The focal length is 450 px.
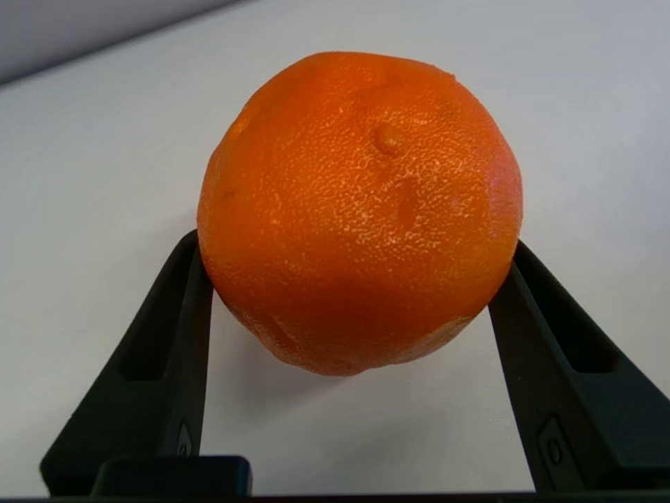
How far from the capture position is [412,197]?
74mm

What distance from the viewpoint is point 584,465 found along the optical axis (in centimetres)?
7.1

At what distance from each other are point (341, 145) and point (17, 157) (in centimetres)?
14.6

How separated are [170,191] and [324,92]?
10.5 centimetres

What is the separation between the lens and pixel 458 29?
20.5 cm

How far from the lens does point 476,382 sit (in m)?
0.17

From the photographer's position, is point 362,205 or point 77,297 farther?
point 77,297

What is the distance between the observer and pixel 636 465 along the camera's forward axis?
6.3cm

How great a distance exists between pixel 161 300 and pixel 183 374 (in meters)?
0.02

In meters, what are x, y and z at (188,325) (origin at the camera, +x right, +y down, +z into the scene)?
(-0.029, 0.014, 0.086)

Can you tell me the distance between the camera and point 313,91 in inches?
3.16

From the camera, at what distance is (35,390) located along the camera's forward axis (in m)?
0.14

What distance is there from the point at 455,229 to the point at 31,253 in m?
0.15

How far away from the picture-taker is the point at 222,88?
179 millimetres

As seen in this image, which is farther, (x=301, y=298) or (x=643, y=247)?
(x=643, y=247)

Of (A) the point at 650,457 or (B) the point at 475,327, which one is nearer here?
(A) the point at 650,457

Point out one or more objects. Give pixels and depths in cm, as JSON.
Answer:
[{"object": "orange", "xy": [359, 209], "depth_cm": 7.3}]

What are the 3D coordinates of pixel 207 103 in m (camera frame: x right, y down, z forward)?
(-0.051, -0.058, 0.177)
